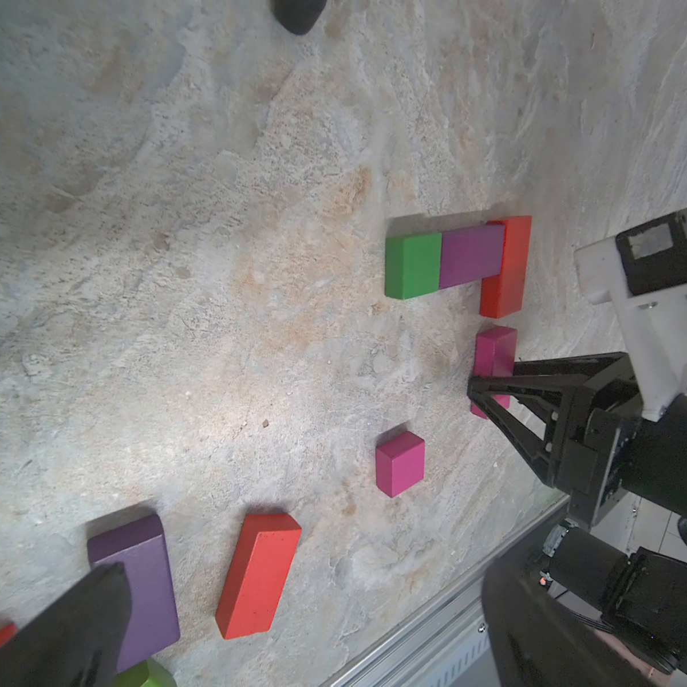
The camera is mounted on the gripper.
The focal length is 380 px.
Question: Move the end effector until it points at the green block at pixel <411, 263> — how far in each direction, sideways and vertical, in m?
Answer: To face the green block at pixel <411, 263> head-on, the hand should translate 0.055m right and 0.039m up.

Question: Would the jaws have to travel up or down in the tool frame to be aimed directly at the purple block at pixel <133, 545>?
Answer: To aim directly at the purple block at pixel <133, 545>, the end effector must shift, in its own frame, down.

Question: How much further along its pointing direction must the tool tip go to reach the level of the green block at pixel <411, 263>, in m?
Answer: The approach-axis offset between the TCP and the green block at pixel <411, 263> is 0.139m.

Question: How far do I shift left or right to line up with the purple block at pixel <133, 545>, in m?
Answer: In the left-right direction, the purple block at pixel <133, 545> is displaced from the claw by 0.072m left.

